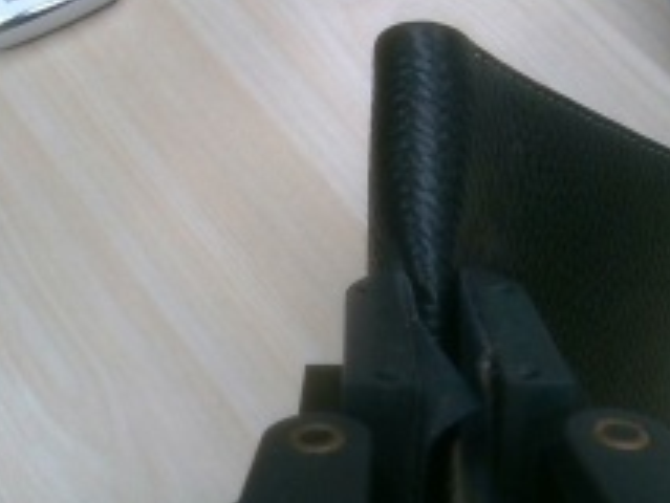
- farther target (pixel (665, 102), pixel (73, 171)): Pixel (73, 171)
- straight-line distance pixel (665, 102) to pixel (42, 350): 254 mm
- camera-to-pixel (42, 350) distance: 276 mm
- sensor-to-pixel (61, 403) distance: 269 mm
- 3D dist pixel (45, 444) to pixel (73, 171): 111 mm
